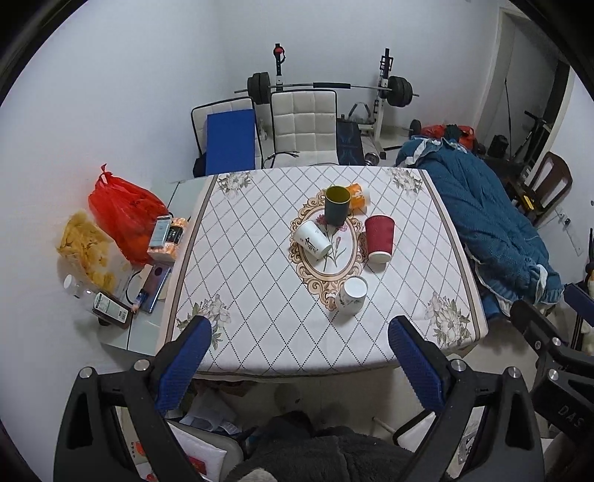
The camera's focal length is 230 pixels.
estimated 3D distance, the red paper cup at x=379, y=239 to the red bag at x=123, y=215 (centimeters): 73.9
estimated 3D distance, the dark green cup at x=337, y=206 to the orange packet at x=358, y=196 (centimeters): 10.4
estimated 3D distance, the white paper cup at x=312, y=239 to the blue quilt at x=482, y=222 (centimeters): 119.5
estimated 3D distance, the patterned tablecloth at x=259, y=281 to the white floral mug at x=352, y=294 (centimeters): 24.3
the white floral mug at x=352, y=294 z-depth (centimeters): 45.6
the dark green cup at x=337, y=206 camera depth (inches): 23.0
